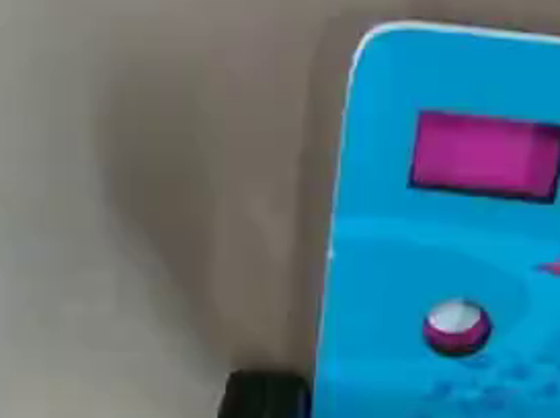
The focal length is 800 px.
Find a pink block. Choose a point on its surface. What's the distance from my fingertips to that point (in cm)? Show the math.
Where the fingertips would meet: at (269, 417), depth ≈ 15.6 cm
Pink block: at (493, 156), depth ≈ 13.2 cm
Forward = object depth - fingertip depth = 13.2 - 15.6 = -2.4 cm
Right of the fingertips ≈ 3.8 cm
Down from the fingertips ≈ -5.1 cm
Distance = sqrt(forward^2 + right^2 + down^2) = sqrt((-2.4)^2 + 3.8^2 + (-5.1)^2) = 6.8 cm
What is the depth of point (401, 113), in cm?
12.9
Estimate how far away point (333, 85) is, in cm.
13.7
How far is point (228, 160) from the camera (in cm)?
14.4
